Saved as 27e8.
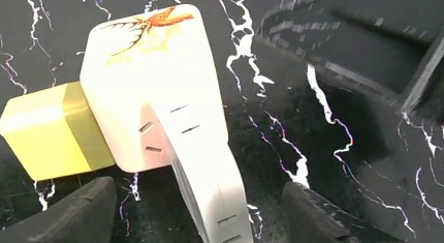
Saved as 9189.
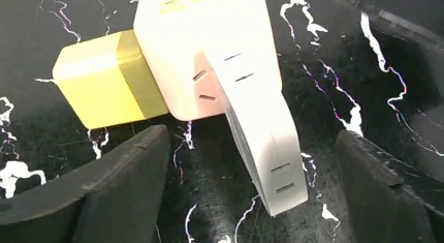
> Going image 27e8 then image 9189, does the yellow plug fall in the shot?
No
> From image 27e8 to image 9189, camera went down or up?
Down
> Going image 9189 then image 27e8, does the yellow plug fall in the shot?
Yes
